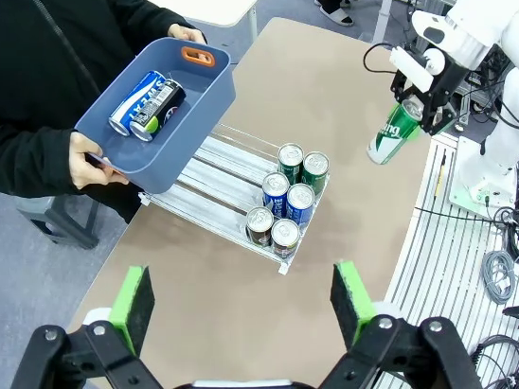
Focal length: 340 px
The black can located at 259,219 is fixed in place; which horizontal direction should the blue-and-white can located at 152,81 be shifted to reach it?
Right.
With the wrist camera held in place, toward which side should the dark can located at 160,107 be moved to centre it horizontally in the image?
Right.
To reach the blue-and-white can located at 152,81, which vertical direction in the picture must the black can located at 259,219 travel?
Up.
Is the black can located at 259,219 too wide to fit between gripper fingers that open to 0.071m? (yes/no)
No.
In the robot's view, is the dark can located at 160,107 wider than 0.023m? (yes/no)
Yes.
